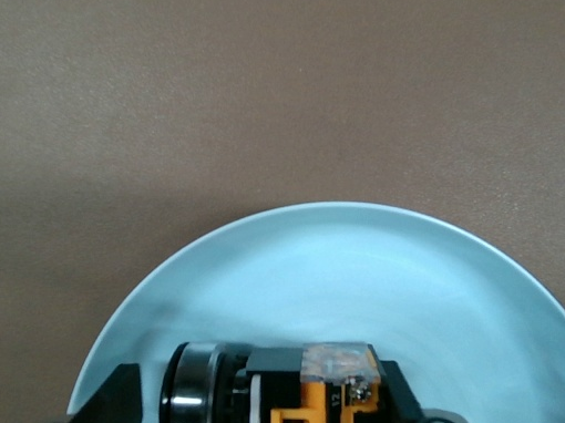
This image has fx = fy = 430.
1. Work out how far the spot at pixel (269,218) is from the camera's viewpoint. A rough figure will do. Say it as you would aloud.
Fourteen centimetres.
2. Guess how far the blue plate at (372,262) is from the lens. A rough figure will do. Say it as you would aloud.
Fifteen centimetres.
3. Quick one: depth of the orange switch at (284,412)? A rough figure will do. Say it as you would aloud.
Twelve centimetres.
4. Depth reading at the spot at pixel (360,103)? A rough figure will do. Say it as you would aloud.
Sixteen centimetres.
